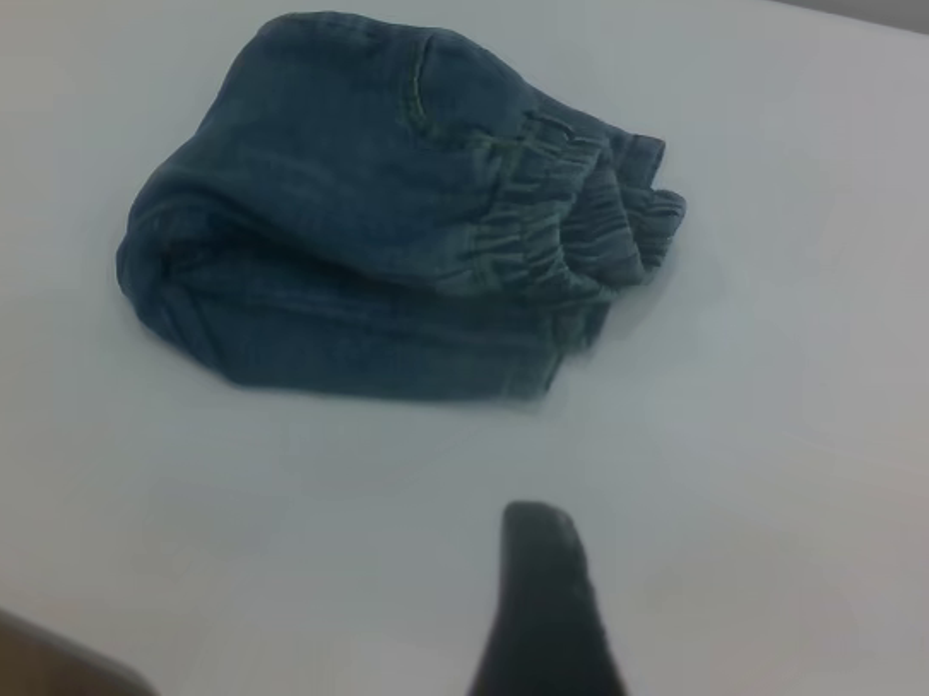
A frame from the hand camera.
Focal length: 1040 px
**What depth does the camera see the denim @ (384,218) at? Answer in a sentence.**
The denim @ (384,218) sits 511 millimeters from the camera.

**Width of the denim @ (384,218) please. Answer in a sentence.**
The span of the denim @ (384,218) from edge to edge is 241 millimeters.

